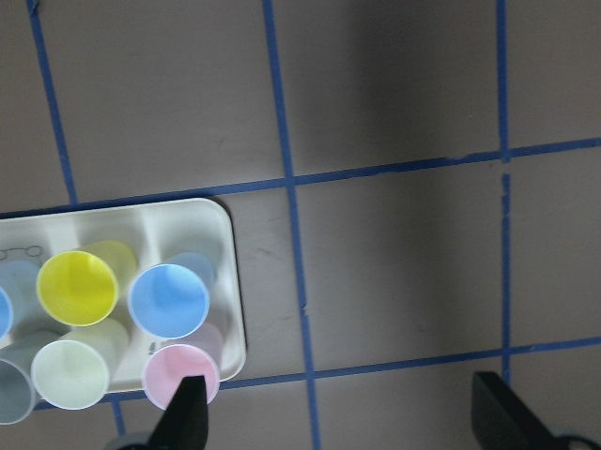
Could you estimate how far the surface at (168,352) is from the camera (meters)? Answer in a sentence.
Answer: The depth of the surface at (168,352) is 0.441 meters.
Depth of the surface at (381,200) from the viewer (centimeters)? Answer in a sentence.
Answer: The distance from the camera to the surface at (381,200) is 48.8 centimeters.
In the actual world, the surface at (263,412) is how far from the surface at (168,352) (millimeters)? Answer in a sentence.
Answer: A straight line from the surface at (263,412) to the surface at (168,352) would be 170 millimeters long.
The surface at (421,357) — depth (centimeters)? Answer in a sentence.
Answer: The surface at (421,357) has a depth from the camera of 53.2 centimeters.
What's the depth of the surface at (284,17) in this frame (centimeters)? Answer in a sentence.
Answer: The surface at (284,17) is at a depth of 44.4 centimeters.
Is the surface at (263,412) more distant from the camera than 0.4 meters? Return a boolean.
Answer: True
